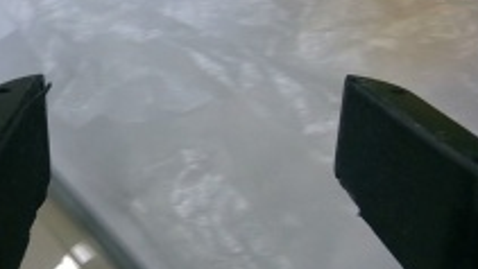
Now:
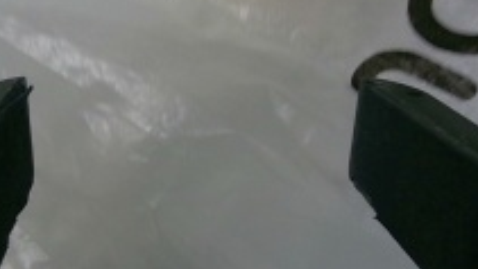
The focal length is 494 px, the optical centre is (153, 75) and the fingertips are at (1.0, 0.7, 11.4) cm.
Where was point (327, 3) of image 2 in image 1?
[473, 96]
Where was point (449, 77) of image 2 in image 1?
out of view
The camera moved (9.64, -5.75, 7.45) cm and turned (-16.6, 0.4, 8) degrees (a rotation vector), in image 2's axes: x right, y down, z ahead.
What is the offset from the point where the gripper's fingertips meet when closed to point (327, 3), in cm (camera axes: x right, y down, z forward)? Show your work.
In image 1: (473, 96)
Lens distortion: small
Without the rotation = (473, 96) rotated by (16.6, -0.4, -8) degrees = (472, -96)
Disparity in x = 472 - 327 = 145 px
Pixels from centre = 472 - 153 = 319 px
Depth = (focal length * move right - pixels from centre * move ahead) / disparity = (494 * 9.64 - 319 * 7.45) / 145 = (4762.16 - 2376.55) / 145 = 2385.61 / 145 = 16.5 cm
Right of the camera = (x - centre x) * depth / focal length = (327 - 153) * 16.5 / 494 = 5.8 cm
Down from the camera = (y - centre y) * depth / focal length = (3 - 75) * 16.5 / 494 = -2.4 cm
Offset = (right, down, depth) - fingertips = (5.8, -2.4, 16.5) - (1.0, 0.7, 11.4) = (4.8, -3.1, 5.1) cm
Between the fingers? no
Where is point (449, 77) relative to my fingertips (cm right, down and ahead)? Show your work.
In image 1: out of view, so can't triangulate
Depth by eye ~ 15.5 cm
Right of the camera = (x - centre x) * depth / focal length = (449 - 153) * 15.5 / 494 = 9.3 cm
Down from the camera = (y - centre y) * depth / focal length = (77 - 75) * 15.5 / 494 = 0.1 cm
Offset = (right, down, depth) - fingertips = (9.3, 0.1, 15.5) - (1.0, 0.7, 11.4) = (8.3, -0.6, 4.1) cm
Between the fingers? no
